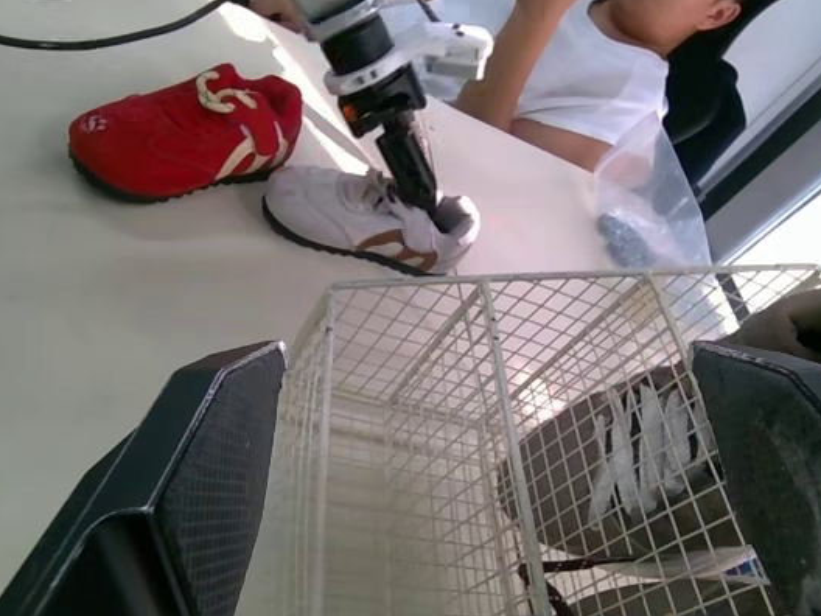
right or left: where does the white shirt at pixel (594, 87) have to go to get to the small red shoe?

left

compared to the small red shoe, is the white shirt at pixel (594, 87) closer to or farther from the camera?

farther

